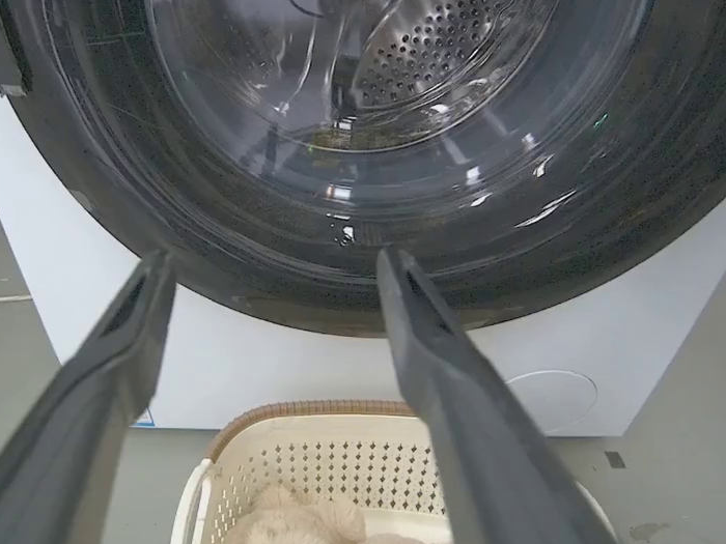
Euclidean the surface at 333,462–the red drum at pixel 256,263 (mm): Not in frame.
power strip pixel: Not found.
